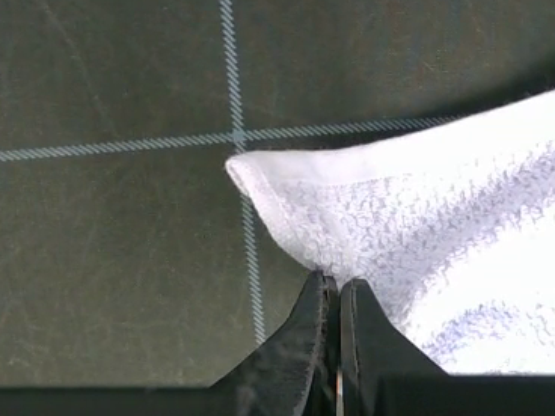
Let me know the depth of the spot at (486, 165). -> 165 millimeters
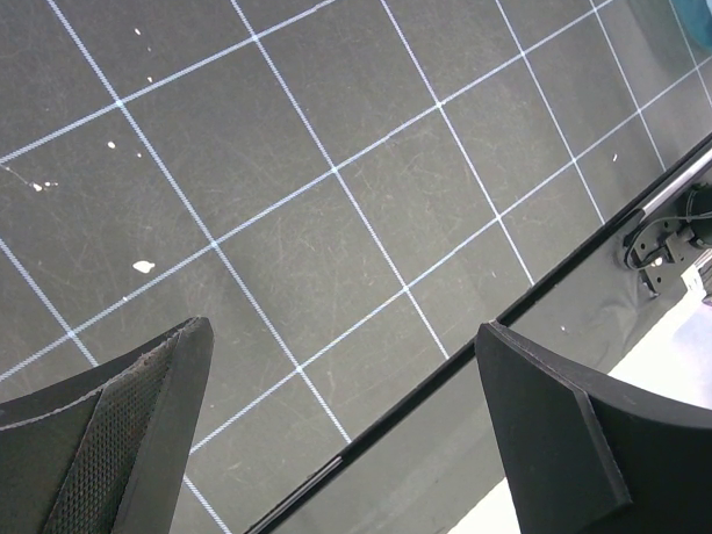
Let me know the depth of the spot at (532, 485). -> 104 millimeters
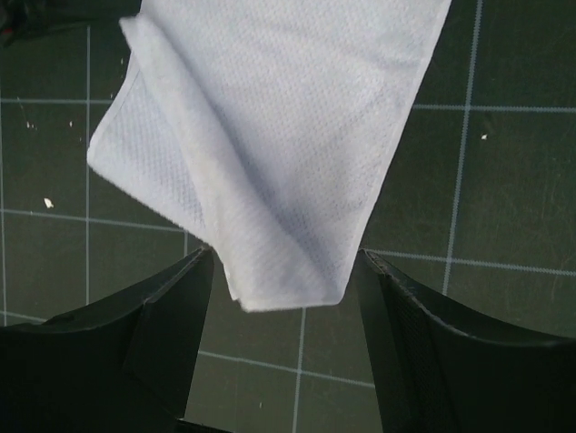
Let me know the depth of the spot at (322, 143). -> 273 millimeters
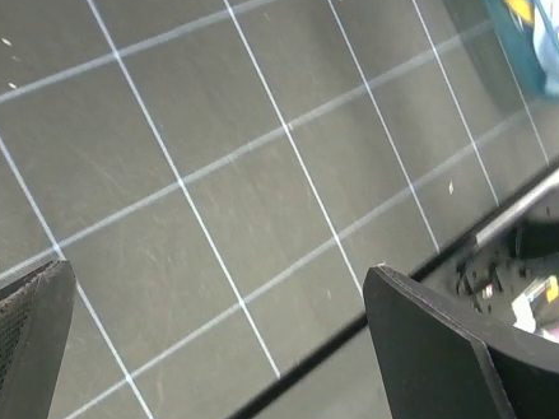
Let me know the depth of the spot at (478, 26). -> 575 millimeters
